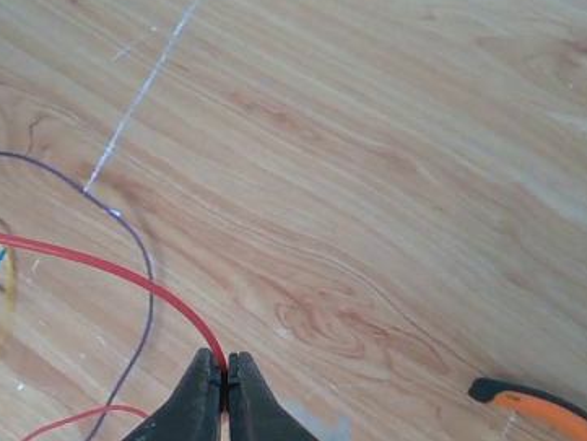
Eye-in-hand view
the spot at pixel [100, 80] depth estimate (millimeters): 348
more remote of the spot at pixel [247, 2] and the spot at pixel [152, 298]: spot at pixel [247, 2]
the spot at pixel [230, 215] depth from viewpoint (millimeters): 317
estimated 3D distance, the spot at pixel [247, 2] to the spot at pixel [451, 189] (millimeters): 153
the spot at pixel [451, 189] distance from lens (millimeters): 319
